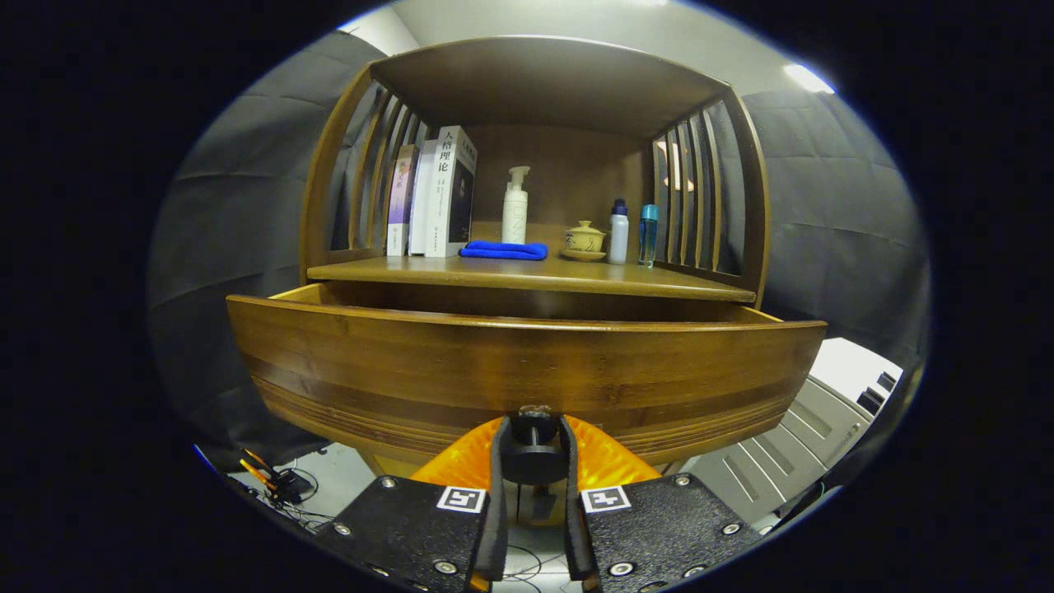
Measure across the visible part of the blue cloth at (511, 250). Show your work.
Actual span ~ 14.0 cm
Edge pixels: (463, 248), (547, 252)
Span in pixels = sqrt((547 - 463)**2 + (252 - 248)**2) = 84 px
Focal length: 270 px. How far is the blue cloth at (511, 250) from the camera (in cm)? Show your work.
Distance = focal length * actual span / span in pixels = 270 * 14.0 / 84 = 45.0 cm
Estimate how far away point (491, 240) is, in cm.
56.5
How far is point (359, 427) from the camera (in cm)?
14.6
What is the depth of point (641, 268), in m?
0.459
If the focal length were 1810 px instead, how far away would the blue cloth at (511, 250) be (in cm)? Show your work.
Distance = focal length * actual span / span in pixels = 1810 * 14.0 / 84 = 301.7 cm
